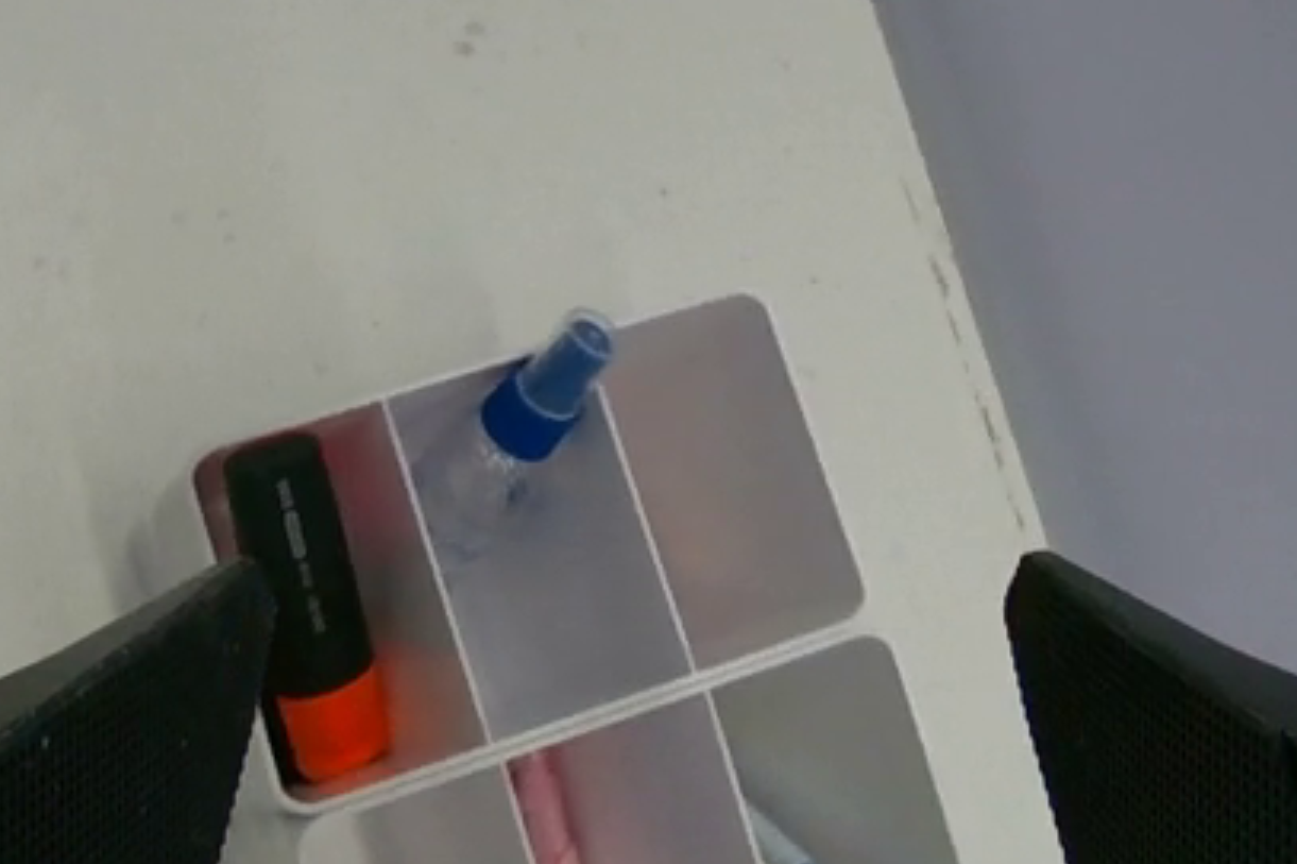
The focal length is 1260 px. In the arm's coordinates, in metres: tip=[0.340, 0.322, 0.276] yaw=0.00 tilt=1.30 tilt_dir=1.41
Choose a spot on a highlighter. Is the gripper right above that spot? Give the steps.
Highlighter: at (323, 690)
Where the gripper would land: (175, 758)
Gap right in the image ~ 0.023 m
Gap up in the image ~ 0.014 m
Image right, in the arm's axes = (cos(yaw), sin(yaw)) = (cos(0.00), sin(0.00)) = (1.000, 0.000)
Image up, in the arm's axes = (-sin(yaw), cos(yaw)) = (0.000, 1.000)
Move = gap right * image right + gap up * image up = 0.023 * (1.000, 0.000) + 0.014 * (0.000, 1.000) = (0.023, 0.014) m
Goal = tip + move = (0.340, 0.322) + (0.023, 0.014) = (0.363, 0.336) m
Length of the move = sqrt(0.023**2 + 0.014**2) = 0.027 m
Lined up (within 0.02 m)? 0.027 >= 0.02, so no
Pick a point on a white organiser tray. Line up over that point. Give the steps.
White organiser tray: at (648, 626)
Where the gripper would land: (175, 758)
Gap right in the image ~ 0.097 m
Gap up in the image ~ 0.031 m
Image right, in the arm's axes = (cos(yaw), sin(yaw)) = (cos(0.00), sin(0.00)) = (1.000, 0.000)
Image up, in the arm's axes = (-sin(yaw), cos(yaw)) = (0.000, 1.000)
Move = gap right * image right + gap up * image up = 0.097 * (1.000, 0.000) + 0.031 * (0.000, 1.000) = (0.097, 0.031) m
Goal = tip + move = (0.340, 0.322) + (0.097, 0.031) = (0.437, 0.353) m
Length of the move = sqrt(0.097**2 + 0.031**2) = 0.102 m
Already lined up (within 0.02 m)? 0.102 >= 0.02, so no
